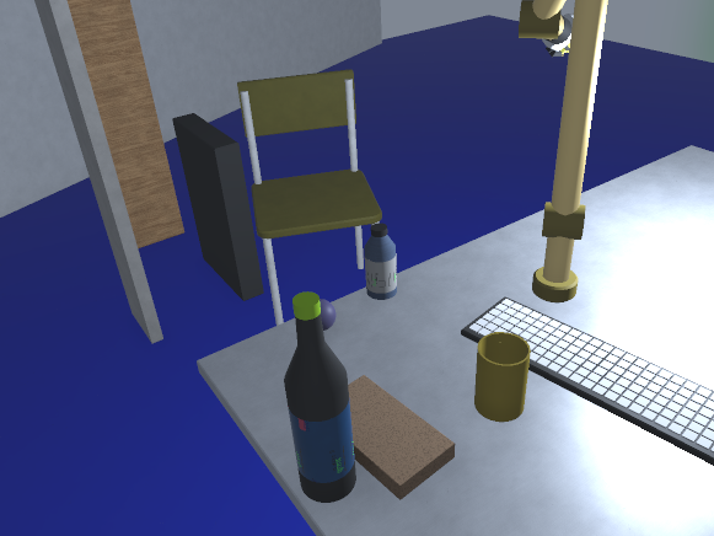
Query: quick q: the bottle at [318, 408] under 18 inches from the cam?
Result: No.
Query: Let me know the depth of the keyboard at [624, 384]. In inches, please.
Result: About 38.3 inches.
Query: distance camera the box at [393, 439]
In inches, please.
Result: About 35.1 inches.
Query: need distance the bottle at [318, 408] to the box at [393, 439]
In inches, please.
Result: About 7.2 inches.
Query: So which is further, pixel [687, 171] or pixel [379, 401]?
Result: Pixel [687, 171].
Query: How far from the camera would you say pixel [408, 535] is, in inches?
Result: About 31.5 inches.
Query: From this vantage point, how far off is pixel [403, 491], in inches?
Result: About 33.0 inches.
